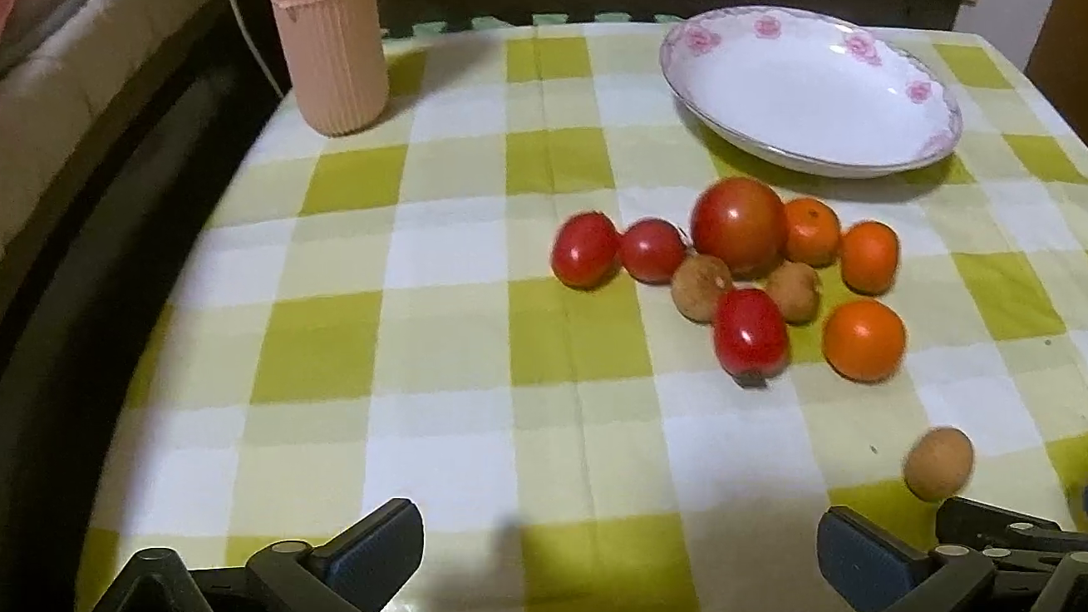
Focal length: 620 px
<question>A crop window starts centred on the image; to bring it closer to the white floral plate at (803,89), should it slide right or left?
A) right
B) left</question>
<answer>A) right</answer>
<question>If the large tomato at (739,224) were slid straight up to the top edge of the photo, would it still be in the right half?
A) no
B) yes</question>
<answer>B) yes</answer>
